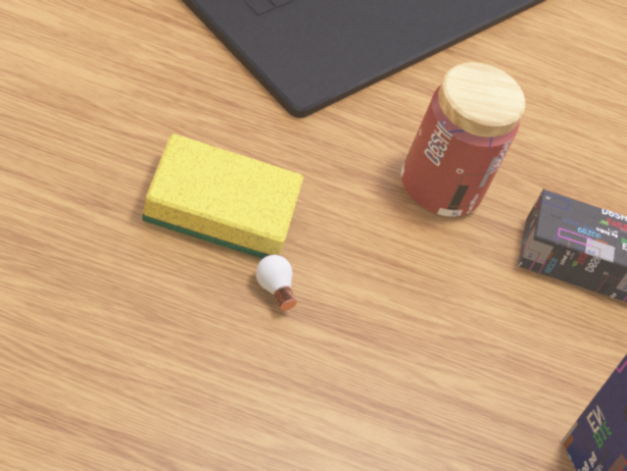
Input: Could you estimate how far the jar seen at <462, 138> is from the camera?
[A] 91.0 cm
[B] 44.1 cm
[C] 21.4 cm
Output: [A] 91.0 cm
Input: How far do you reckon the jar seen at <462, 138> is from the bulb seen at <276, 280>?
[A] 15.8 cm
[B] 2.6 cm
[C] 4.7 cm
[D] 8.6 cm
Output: [A] 15.8 cm
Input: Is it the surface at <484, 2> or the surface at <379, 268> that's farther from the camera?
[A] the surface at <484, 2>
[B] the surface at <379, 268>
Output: [A] the surface at <484, 2>
